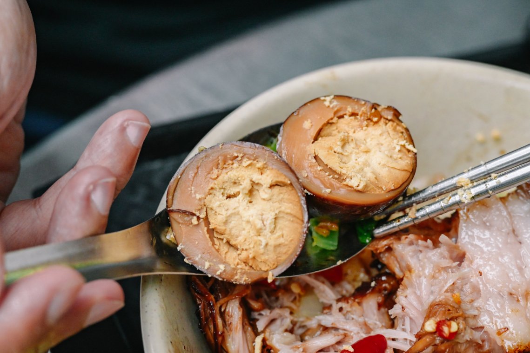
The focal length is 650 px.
Question: Does the gap between the lens and the spoon located at column 156, row 247 exceed 3 inches? Reply YES or NO.
Answer: YES.

Question: From the camera, how far is the green onion piece located at column 321, row 238, in inches? Round it. Digits only.
Answer: 9

Question: Could you check which is nearer to the camera, the surface at column 139, row 250 or the surface at column 3, row 179?
Answer: surface at column 139, row 250

Question: Taking depth into account, what's the distance between the surface at column 446, row 81 and the green onion piece located at column 321, row 238, in inches? Round it. Digits only.
Answer: 3

Question: What's the distance from my viewpoint to the surface at column 348, row 151, in inches? Round it. Digits only.
Answer: 8

Question: Where along the depth axis is the surface at column 446, row 81, counting from the camera, in inches? Round it. Digits only.
Answer: 10

Question: So how far is the surface at column 3, row 179 from the spoon located at column 156, row 247, in inches? Round it. Digits only.
Answer: 3

